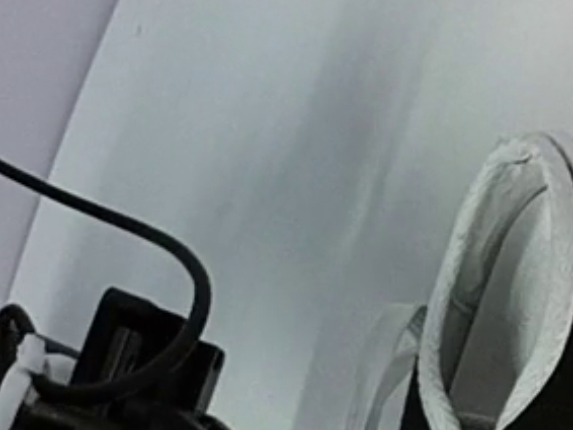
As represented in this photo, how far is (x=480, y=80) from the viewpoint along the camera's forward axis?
0.958 feet

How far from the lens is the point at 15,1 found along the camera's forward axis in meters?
0.644

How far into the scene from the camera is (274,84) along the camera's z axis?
0.415 metres

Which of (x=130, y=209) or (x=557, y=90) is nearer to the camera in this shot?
(x=557, y=90)

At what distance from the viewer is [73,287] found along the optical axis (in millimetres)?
552

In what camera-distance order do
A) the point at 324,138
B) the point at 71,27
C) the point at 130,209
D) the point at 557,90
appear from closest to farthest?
1. the point at 557,90
2. the point at 324,138
3. the point at 130,209
4. the point at 71,27

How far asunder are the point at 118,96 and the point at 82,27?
145mm

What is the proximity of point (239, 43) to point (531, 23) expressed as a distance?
0.231 meters

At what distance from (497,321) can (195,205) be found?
0.845ft

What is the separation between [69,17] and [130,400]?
0.578 metres

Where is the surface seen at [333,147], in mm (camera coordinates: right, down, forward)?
(24, -35, 354)

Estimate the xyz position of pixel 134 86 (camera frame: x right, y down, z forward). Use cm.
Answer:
(-13.0, -11.0, 58.1)

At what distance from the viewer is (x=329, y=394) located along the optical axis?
0.305m

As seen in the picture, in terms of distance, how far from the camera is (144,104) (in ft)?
1.810

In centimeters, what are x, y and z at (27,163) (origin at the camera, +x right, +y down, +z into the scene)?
(-26.3, -5.3, 67.5)

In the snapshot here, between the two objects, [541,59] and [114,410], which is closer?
[114,410]

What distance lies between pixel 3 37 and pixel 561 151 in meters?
0.612

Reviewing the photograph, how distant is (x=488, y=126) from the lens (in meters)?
0.282

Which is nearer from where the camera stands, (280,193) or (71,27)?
(280,193)

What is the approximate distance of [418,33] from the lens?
0.332 m

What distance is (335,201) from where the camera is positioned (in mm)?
341

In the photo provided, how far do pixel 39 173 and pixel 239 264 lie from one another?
15.03 inches

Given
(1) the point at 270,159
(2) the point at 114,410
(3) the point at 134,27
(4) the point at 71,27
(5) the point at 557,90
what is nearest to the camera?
(2) the point at 114,410
